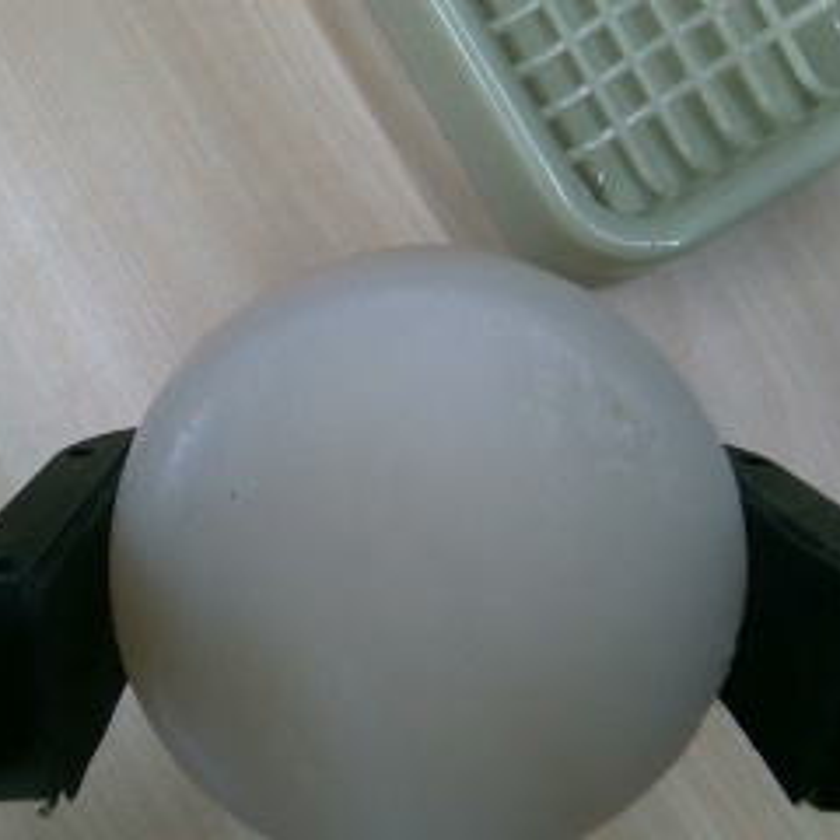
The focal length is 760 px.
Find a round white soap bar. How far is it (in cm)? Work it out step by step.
Pixel: (428, 540)
Opposite edges: (113, 544), (743, 544)
Span in pixels = 743 - 113 = 630 px
True span: about 6.4 cm
Depth = focal length * true span / span in pixels = 760 * 6.4 / 630 = 7.7 cm
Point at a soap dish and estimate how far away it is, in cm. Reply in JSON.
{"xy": [642, 113], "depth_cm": 15.0}
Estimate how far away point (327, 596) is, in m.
0.07
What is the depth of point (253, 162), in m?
0.17
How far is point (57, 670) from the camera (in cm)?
6.9
